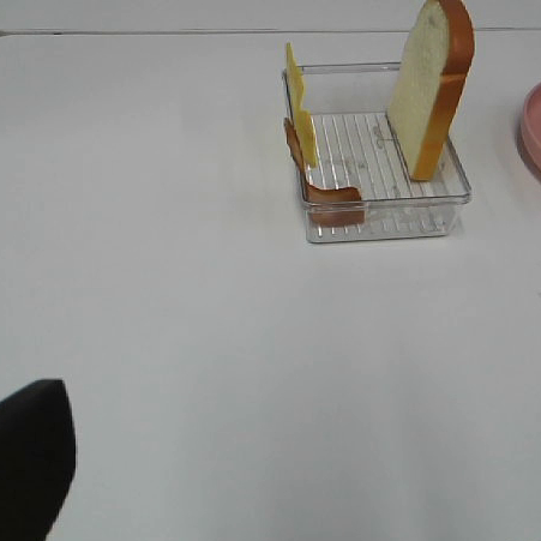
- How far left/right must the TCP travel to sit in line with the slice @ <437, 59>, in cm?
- For the slice @ <437, 59>: 10.5 centimeters to the right.
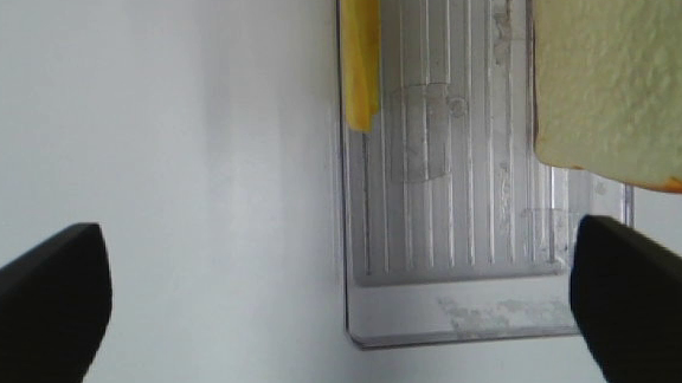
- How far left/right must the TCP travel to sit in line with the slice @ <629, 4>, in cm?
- For the slice @ <629, 4>: 11.3 centimeters to the right.
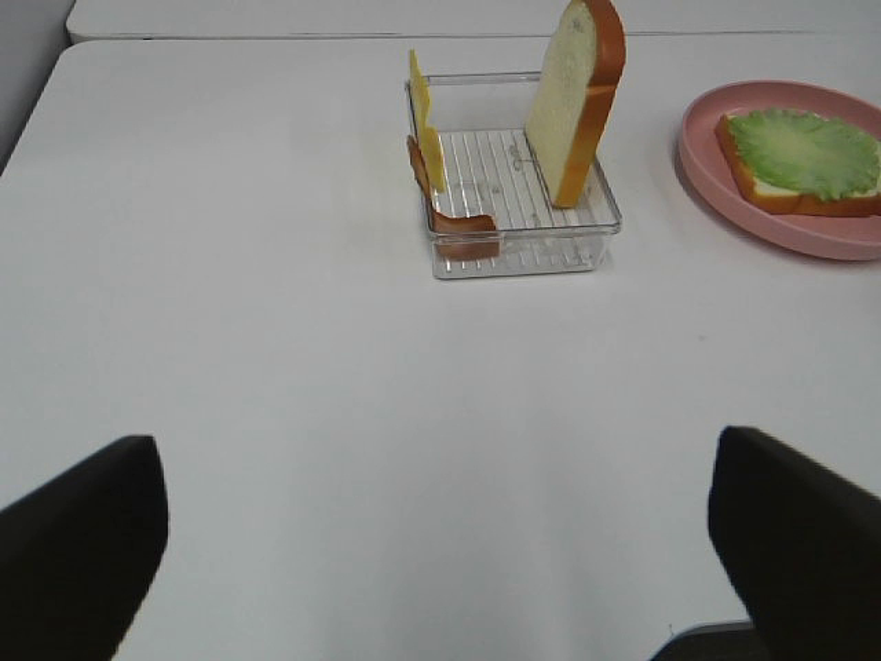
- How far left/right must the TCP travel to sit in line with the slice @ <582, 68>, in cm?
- For the slice @ <582, 68>: 10.5 centimeters to the right.
